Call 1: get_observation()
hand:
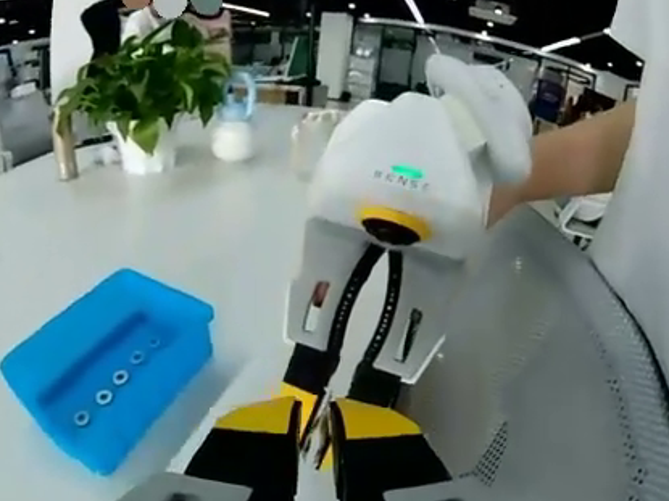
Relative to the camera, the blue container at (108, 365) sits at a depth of 24.7 cm.
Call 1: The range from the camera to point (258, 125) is 113.5 cm.
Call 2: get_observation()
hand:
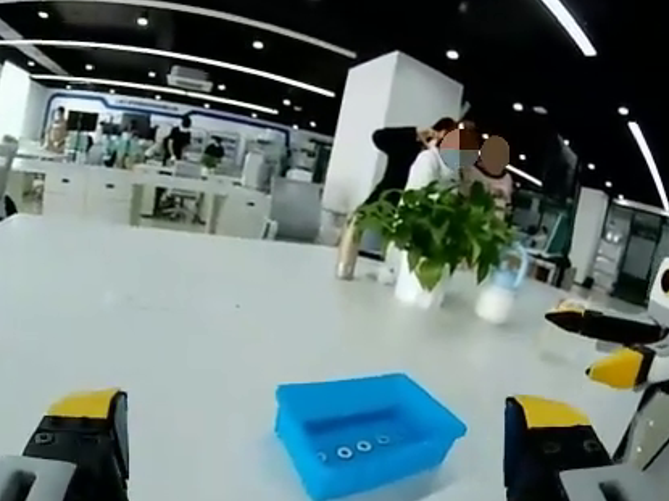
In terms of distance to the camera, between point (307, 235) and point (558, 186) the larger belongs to point (307, 235).
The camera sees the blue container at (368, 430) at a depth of 34.7 cm.
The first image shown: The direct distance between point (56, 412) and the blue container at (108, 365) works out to 7.2 cm.
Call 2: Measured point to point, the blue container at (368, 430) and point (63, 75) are 633.4 cm apart.
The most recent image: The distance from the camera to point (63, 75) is 368.3 cm.
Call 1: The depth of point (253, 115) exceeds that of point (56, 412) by 52.4 cm.
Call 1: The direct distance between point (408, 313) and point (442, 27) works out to 589.8 cm.
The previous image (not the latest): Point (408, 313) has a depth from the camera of 16.2 cm.
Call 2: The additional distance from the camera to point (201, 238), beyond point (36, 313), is 66.0 cm.
